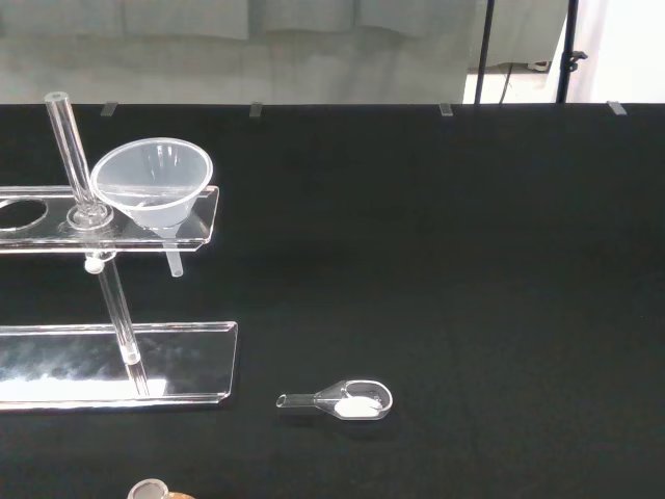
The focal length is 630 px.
Query: Tell me the distance from the camera to the pale grey curtain @ (x=259, y=47). Tell me briefly. Answer "n/a" if you can't see it.
Result: 1.175 meters from the camera.
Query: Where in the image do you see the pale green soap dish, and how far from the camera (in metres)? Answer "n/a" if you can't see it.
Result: n/a
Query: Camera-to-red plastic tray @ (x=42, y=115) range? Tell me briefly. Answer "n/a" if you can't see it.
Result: n/a
